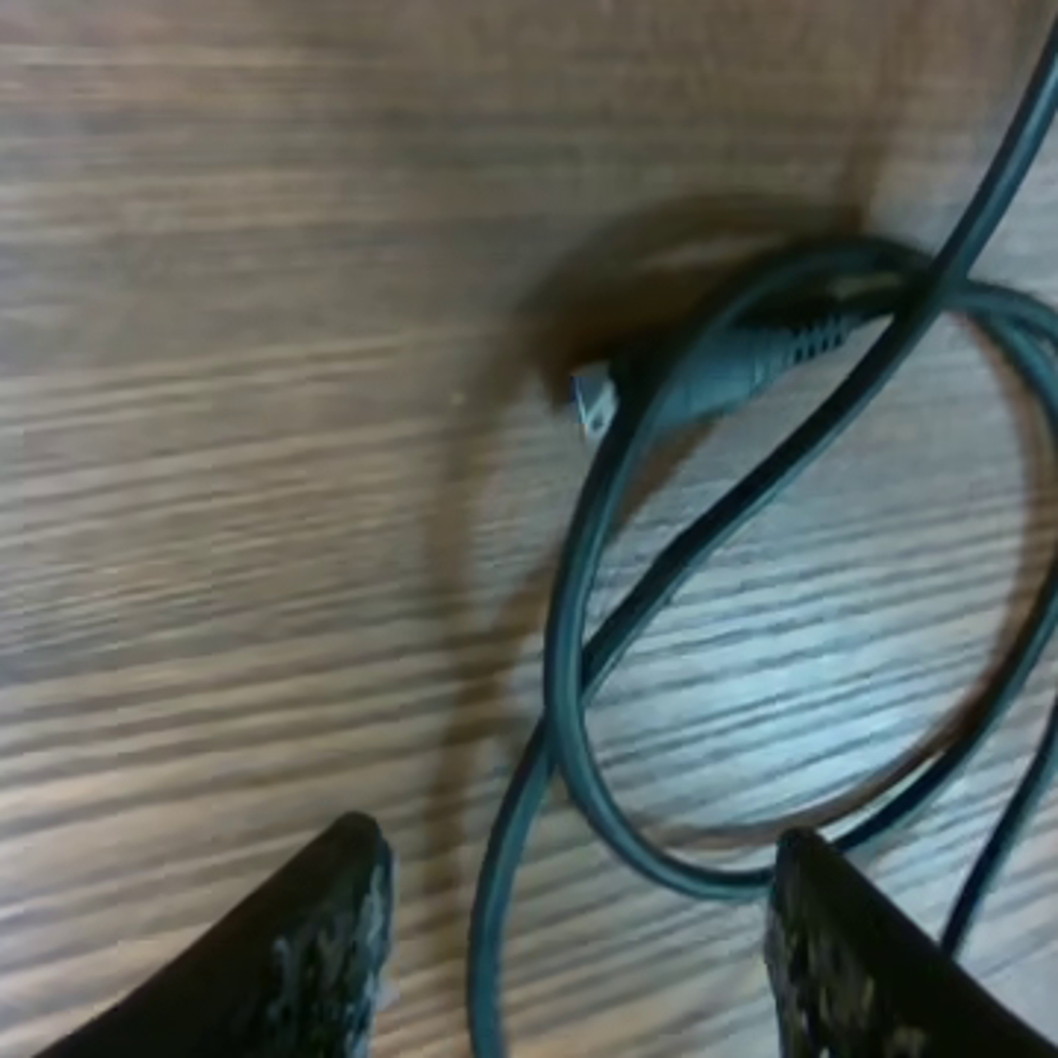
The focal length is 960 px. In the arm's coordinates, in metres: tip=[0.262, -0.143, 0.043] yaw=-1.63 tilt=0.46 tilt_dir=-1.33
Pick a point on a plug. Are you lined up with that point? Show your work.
Plug: at (601, 395)
Spot straight below the gripper: (420, 639)
Offset right in the picture: about 0.028 m
Offset up in the picture: about 0.036 m
Picture right, in the arm's axes = (cos(yaw), sin(yaw)) = (cos(-1.63), sin(-1.63)) = (-0.059, -0.998)
Picture up, in the arm's axes = (-sin(yaw), cos(yaw)) = (0.998, -0.059)
Move = offset right * picture right + offset up * picture up = 0.028 * (-0.059, -0.998) + 0.036 * (0.998, -0.059) = (0.034, -0.030) m
Target = tip + move = (0.262, -0.143) + (0.034, -0.030) = (0.296, -0.173) m
Distance to move = sqrt(0.034^2 + (-0.030)^2) = 0.045 m
Lined up (within 0.02 m)? 0.045 >= 0.02, so no
